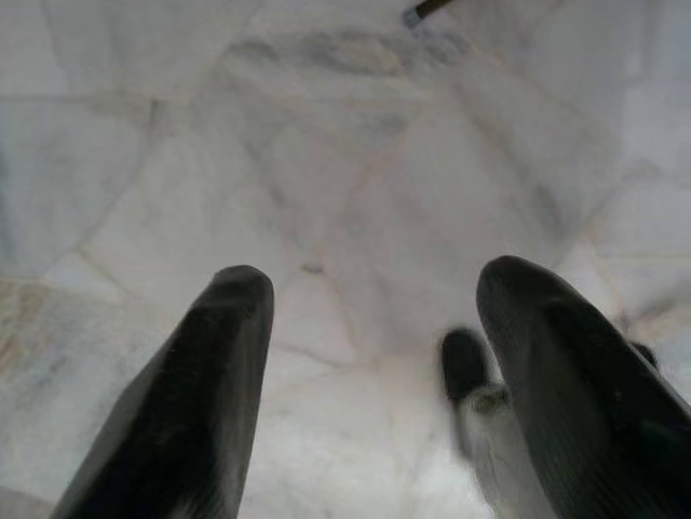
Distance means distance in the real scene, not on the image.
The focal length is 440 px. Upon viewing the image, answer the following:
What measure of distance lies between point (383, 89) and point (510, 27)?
0.223 metres

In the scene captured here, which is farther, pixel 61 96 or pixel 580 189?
pixel 61 96

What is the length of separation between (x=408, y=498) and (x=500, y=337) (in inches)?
25.17

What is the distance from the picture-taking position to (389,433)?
64.5 cm

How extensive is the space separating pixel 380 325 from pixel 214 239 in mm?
291

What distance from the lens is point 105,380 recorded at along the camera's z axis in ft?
2.244

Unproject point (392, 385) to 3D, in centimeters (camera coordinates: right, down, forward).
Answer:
(6.6, 18.6, 64.9)

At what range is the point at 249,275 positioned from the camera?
97 millimetres

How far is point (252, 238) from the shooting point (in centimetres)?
68.4

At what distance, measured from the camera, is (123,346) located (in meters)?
0.686

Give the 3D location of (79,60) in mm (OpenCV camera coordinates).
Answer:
(-502, -373, 816)

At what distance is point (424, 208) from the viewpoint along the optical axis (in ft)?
2.188

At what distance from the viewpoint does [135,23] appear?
800 mm

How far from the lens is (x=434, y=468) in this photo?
25.04 inches

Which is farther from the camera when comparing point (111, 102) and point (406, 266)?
point (111, 102)

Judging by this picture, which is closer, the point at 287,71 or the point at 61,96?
the point at 287,71

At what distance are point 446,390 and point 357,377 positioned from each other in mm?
130

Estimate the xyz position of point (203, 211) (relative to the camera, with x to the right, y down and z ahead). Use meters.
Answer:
(-0.229, -0.076, 0.695)

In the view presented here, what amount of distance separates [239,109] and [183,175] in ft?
0.459

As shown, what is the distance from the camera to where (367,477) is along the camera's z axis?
0.643 m

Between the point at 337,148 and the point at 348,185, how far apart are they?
0.061 m
